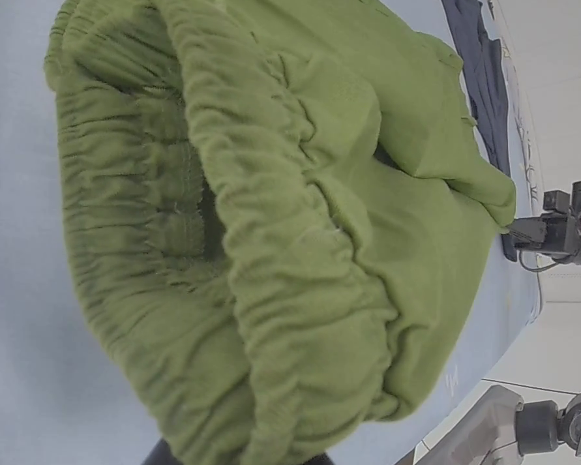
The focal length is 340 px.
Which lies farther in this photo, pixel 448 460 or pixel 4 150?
pixel 448 460

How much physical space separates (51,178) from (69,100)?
0.033 m

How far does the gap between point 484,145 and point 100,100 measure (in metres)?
0.592

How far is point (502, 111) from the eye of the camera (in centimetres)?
67.3

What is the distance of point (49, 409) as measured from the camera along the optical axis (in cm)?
9.3

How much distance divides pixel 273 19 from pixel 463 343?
0.403m

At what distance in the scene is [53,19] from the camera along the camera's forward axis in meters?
0.103

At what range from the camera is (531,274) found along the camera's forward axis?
2.583 feet

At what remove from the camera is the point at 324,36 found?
18.6cm

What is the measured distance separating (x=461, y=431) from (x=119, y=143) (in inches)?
20.01

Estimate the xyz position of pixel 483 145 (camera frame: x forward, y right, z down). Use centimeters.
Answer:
(52.4, 32.4, -14.1)

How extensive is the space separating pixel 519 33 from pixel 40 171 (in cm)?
130.5

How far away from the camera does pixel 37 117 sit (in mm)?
100

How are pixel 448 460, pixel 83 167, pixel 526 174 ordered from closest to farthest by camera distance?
pixel 83 167, pixel 448 460, pixel 526 174

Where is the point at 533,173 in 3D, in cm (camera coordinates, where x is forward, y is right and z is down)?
(86.2, 69.7, -16.2)

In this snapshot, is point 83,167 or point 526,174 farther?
point 526,174

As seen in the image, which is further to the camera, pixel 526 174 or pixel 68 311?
pixel 526 174

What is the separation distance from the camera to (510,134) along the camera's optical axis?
0.770 m

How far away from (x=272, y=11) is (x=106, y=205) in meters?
0.146

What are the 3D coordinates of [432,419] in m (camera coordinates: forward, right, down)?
(0.323, 0.155, 0.194)

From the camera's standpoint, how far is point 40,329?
96 mm

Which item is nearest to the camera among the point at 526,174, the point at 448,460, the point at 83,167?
the point at 83,167

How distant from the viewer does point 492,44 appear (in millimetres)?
698
